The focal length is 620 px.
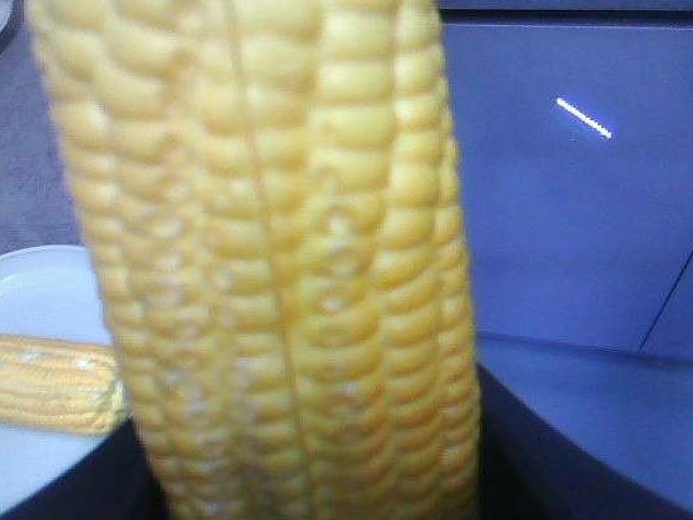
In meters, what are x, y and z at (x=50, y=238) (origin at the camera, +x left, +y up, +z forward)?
(0.235, 0.017, 0.486)

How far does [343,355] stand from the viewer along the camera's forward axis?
7.5cm

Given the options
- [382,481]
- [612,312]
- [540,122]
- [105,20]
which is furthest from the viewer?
[612,312]

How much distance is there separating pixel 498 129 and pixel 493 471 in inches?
28.36

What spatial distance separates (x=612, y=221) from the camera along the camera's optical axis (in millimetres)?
854

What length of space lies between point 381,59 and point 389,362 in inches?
1.42

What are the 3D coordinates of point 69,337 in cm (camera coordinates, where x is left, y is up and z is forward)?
(17.5, -4.9, 38.8)

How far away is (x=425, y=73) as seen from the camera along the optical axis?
0.235 ft

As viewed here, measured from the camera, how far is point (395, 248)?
0.073 metres

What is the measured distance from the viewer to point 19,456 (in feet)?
1.114

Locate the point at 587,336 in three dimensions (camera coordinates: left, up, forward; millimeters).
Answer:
(-422, -135, 1122)

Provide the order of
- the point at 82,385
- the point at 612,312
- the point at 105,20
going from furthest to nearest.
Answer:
the point at 612,312
the point at 82,385
the point at 105,20

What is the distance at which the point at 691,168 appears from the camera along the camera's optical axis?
0.750 m

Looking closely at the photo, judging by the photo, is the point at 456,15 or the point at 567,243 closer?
the point at 456,15

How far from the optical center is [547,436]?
0.274ft

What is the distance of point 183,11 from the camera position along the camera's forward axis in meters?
0.060

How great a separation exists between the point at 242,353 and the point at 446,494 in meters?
0.037

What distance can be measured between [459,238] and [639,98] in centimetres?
69.5

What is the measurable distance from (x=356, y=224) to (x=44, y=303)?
39.4cm

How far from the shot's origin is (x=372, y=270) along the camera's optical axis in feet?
0.239

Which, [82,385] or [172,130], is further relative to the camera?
[82,385]

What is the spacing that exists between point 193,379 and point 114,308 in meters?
0.013

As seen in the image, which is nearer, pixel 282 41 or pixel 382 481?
pixel 282 41
